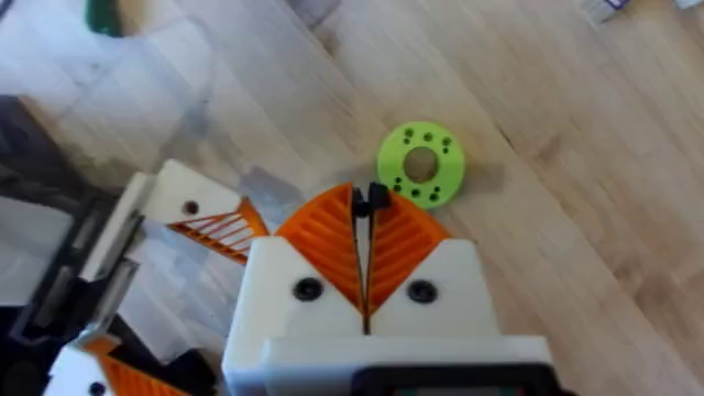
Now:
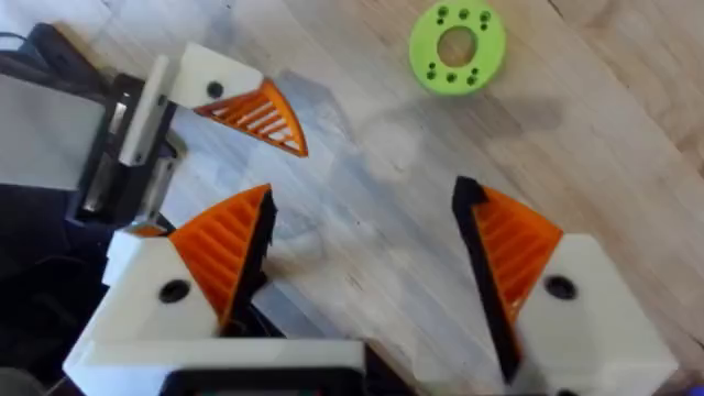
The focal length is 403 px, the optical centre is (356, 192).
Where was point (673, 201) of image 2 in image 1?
[611, 324]
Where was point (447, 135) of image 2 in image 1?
hidden
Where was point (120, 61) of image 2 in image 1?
[85, 139]
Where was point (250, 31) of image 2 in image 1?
[225, 127]
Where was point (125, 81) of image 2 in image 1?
[98, 196]
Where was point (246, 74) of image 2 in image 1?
[225, 195]
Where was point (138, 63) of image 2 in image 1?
[104, 144]
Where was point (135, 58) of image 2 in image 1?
[103, 140]
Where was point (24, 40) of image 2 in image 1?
out of view
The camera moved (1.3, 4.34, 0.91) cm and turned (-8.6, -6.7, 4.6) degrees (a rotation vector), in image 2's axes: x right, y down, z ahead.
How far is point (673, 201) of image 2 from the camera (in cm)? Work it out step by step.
Same point in image 1: (611, 324)
Lens distortion: small
Without the rotation = (611, 324) rotated by (8.6, 6.7, -4.6) degrees = (680, 245)
Parallax in y = 245 - 201 = 44 px
Pixels from centre = 245 - 192 = 53 px
Depth = (focal length × move down - pixels from centre × move ahead) / parallax = (403 × 4.34 - 53 × 0.91) / 44 = (1749.02 - 48.23) / 44 = 1700.79 / 44 = 38.7 cm
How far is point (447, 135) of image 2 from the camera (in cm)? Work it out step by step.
Same point in image 1: hidden, so can't triangulate
Estimated depth ≈ 41.1 cm
